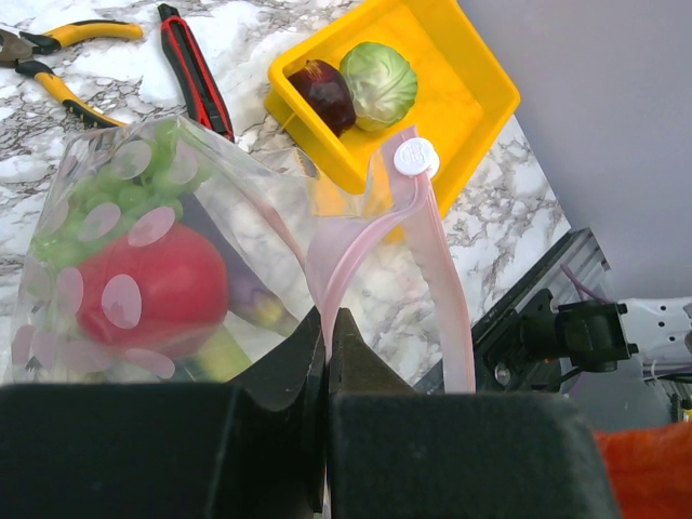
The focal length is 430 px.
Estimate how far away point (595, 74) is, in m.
0.678
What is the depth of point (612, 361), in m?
0.507
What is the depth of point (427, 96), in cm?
63.1
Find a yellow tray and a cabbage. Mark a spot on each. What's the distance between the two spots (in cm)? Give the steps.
Yellow tray: pixel (467, 97), depth: about 68.6 cm
Cabbage: pixel (381, 78), depth: about 46.9 cm
Offset across the image: about 17.0 cm
Depth offset = 68.6 - 46.9 = 21.7 cm
Straight-line distance = sqrt(offset across the image^2 + depth offset^2) = sqrt(17.0^2 + 21.7^2) = 27.6 cm
